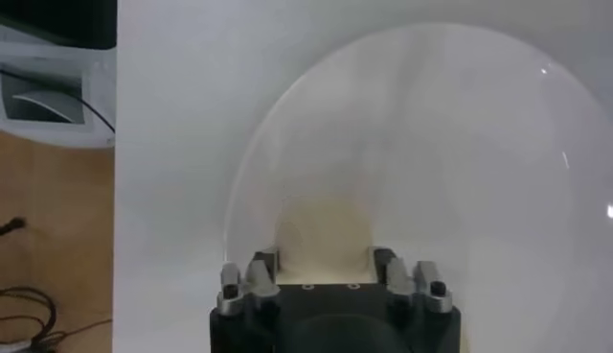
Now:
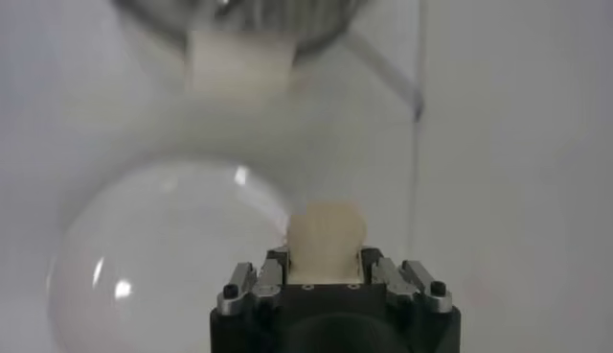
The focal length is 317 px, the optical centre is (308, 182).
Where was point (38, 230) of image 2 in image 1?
[202, 169]
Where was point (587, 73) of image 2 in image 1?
out of view
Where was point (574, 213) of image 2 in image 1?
out of view
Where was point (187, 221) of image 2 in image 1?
[415, 158]
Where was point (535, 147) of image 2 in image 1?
out of view
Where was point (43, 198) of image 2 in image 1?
[206, 118]
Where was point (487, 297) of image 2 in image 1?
out of view
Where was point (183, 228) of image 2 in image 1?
[410, 171]
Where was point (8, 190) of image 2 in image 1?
[161, 106]
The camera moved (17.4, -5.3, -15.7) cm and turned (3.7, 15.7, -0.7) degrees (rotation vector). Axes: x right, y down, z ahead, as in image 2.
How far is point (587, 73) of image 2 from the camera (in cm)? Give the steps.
In image 1: out of view, so can't triangulate
Depth by eye ≈ 70.1 cm
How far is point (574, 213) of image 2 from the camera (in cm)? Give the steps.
In image 1: out of view, so can't triangulate
Depth by eye ≈ 68.4 cm
